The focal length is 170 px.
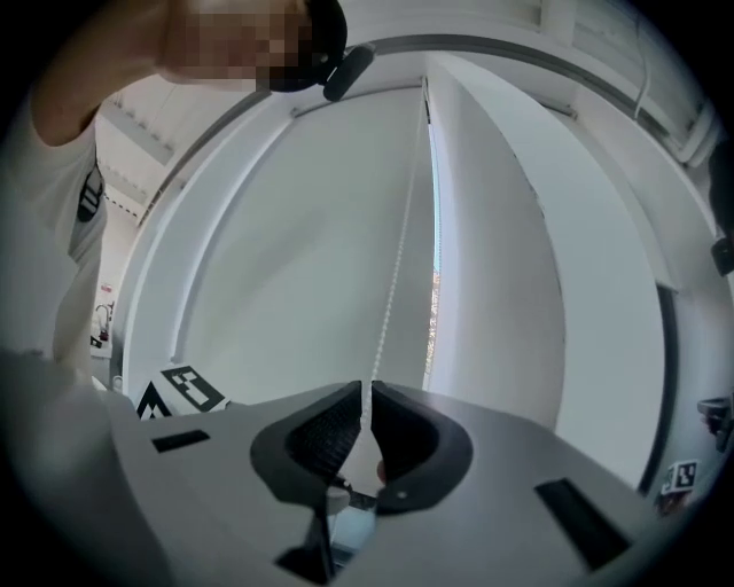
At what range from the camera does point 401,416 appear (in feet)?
0.231

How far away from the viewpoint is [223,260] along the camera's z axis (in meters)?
0.407

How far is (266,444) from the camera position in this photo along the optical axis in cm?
4.2
